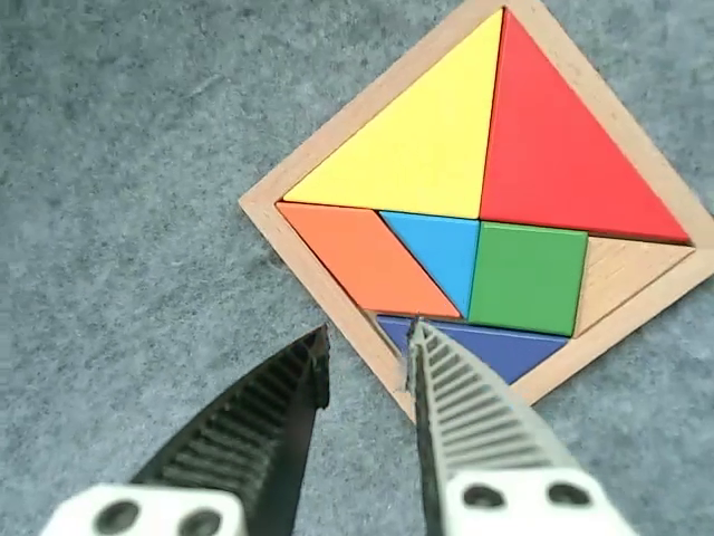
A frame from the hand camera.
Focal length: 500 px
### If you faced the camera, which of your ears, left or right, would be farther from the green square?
Right

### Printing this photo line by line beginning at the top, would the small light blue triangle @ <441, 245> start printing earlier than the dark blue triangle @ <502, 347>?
Yes

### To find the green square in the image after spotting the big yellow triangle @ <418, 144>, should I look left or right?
Right

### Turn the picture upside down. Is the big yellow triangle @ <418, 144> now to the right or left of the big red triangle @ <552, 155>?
Right

